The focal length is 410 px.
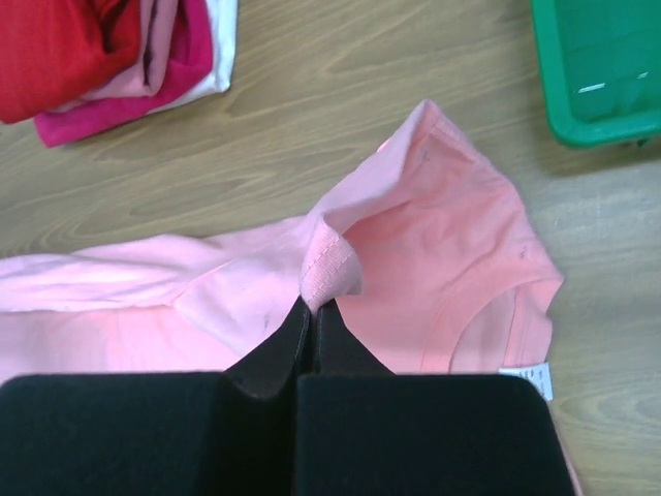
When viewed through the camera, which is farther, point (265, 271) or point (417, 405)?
point (265, 271)

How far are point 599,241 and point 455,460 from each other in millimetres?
277

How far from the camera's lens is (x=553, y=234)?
0.27 meters

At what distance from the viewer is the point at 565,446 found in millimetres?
260

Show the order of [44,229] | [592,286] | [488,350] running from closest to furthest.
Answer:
[592,286]
[488,350]
[44,229]

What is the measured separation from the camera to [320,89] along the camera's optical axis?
340mm

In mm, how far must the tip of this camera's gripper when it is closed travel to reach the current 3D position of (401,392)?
117

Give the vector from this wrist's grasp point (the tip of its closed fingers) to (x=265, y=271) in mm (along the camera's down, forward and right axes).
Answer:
(-2, 188, -50)

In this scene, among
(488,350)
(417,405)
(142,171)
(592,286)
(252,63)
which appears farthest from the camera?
(142,171)

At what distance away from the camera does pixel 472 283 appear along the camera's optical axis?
0.923 feet

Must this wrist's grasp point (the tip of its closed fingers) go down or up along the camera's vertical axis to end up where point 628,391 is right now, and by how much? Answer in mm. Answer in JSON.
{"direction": "down", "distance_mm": 67}

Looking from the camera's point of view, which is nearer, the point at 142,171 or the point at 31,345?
the point at 142,171

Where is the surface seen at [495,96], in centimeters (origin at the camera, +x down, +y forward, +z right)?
(-10.8, 28.3, 11.4)

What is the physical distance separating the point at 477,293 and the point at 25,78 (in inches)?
15.56

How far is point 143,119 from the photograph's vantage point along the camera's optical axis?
0.43 metres

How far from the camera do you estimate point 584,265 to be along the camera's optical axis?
25.8cm

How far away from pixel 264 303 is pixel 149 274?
0.466ft

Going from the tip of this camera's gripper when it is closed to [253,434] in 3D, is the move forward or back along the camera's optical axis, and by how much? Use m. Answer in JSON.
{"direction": "back", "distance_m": 0.099}

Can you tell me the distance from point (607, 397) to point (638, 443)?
1.18 inches

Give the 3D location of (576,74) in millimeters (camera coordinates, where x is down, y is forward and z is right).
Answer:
(-114, 260, 158)

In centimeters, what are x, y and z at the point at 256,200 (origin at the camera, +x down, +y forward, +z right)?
(-4.4, 36.4, -6.9)

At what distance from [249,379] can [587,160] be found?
0.883 feet

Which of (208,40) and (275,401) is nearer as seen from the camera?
(275,401)

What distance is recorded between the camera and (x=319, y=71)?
1.119 ft

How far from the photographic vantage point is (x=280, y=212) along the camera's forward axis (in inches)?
13.91

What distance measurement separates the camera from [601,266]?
0.25 m

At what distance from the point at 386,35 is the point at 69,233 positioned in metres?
0.41
